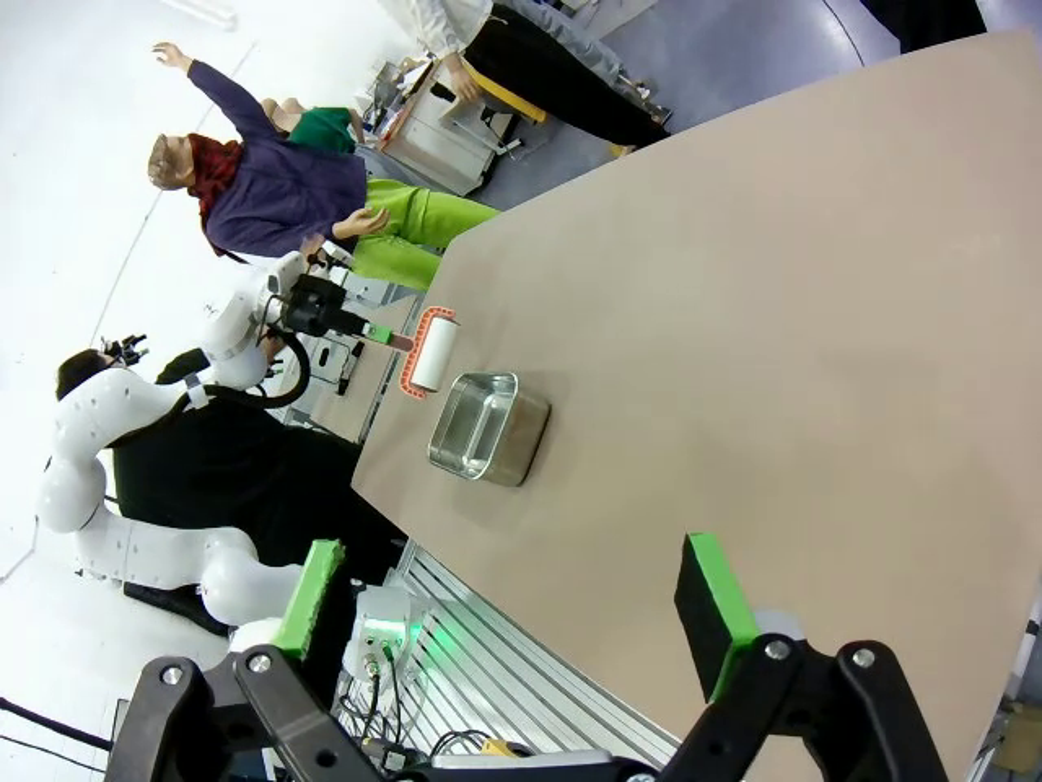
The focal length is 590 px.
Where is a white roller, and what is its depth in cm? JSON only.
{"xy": [435, 351], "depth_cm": 83.0}
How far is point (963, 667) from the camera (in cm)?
23.0
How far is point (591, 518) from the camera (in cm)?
54.4
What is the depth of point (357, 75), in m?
4.39
